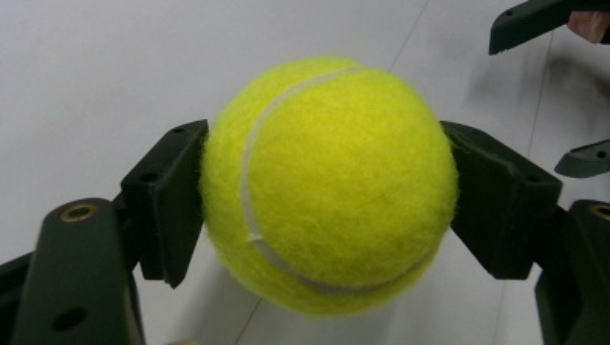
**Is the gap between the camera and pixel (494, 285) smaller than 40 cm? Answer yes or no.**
yes

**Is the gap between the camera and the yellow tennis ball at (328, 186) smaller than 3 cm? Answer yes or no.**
no

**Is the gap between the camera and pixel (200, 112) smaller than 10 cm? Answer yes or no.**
no

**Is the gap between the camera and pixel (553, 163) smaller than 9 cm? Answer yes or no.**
no

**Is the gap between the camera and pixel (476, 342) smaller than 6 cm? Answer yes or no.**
no

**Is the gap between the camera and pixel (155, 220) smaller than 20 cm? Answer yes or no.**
yes

